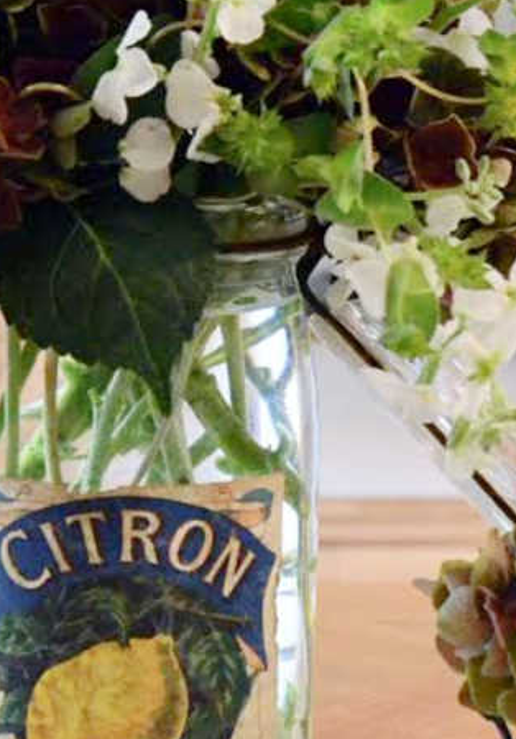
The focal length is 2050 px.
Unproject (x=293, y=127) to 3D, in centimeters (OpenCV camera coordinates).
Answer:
(1, -9, 76)

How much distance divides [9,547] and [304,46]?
23 cm

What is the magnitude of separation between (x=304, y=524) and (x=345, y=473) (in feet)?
11.2

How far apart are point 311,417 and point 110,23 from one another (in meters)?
0.20

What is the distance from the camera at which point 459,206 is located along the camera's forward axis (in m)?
0.76

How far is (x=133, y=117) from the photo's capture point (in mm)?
769

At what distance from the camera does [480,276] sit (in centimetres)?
71

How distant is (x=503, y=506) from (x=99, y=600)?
18 cm

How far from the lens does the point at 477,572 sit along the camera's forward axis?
0.75m

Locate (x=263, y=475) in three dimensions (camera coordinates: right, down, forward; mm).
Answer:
(2, 43, 830)

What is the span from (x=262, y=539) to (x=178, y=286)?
125mm

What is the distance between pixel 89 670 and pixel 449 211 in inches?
9.0

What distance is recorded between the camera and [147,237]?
766 mm

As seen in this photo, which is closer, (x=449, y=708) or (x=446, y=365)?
(x=446, y=365)

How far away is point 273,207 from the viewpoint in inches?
31.9

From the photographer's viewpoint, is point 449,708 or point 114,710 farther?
point 449,708

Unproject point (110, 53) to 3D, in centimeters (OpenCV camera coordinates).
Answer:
(-5, -12, 75)

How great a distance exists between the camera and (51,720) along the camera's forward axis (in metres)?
0.81

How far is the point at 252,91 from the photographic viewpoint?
77cm

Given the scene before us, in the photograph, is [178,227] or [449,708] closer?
[178,227]

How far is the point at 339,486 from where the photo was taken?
4.12m
